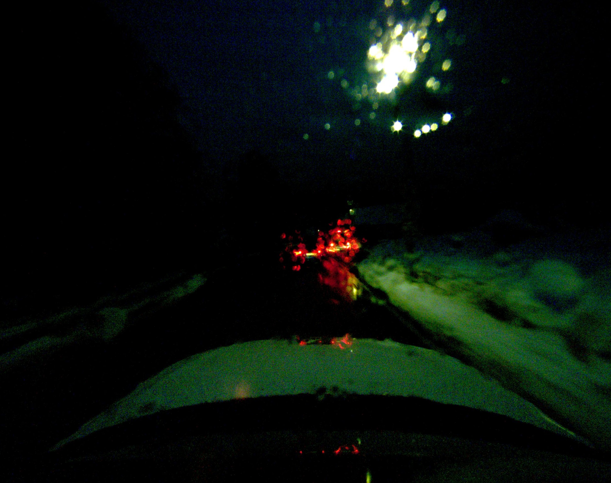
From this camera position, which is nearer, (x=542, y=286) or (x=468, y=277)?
(x=542, y=286)

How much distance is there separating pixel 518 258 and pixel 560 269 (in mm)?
2565

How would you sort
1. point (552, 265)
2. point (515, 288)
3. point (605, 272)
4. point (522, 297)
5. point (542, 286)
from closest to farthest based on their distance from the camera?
point (522, 297)
point (515, 288)
point (542, 286)
point (605, 272)
point (552, 265)

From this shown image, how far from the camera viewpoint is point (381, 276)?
8.91m

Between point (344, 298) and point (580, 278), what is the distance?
5664mm

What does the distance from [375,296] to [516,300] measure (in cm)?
312

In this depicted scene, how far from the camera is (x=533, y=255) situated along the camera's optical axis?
9559mm

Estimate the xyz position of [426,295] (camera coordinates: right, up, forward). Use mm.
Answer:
(2820, -1222, 5721)

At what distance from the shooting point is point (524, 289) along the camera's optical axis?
4987mm

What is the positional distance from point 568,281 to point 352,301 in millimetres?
5095

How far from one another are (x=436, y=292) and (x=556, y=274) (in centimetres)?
360

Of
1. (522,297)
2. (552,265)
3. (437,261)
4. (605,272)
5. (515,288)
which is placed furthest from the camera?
(437,261)

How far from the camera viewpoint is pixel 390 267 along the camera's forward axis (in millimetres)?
9958

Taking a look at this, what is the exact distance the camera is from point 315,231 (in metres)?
74.3

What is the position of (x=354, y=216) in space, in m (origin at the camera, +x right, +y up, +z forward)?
(14.39, 6.97, 71.40)

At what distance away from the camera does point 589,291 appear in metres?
4.83

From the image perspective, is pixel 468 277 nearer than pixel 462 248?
Yes

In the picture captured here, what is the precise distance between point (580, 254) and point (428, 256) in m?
5.53

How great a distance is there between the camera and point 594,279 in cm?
569

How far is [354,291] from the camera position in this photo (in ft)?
25.2

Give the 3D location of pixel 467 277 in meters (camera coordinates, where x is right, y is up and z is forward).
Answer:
(4.43, -0.97, 6.69)

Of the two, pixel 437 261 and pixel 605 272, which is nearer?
pixel 605 272

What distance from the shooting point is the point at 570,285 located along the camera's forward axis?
537 centimetres
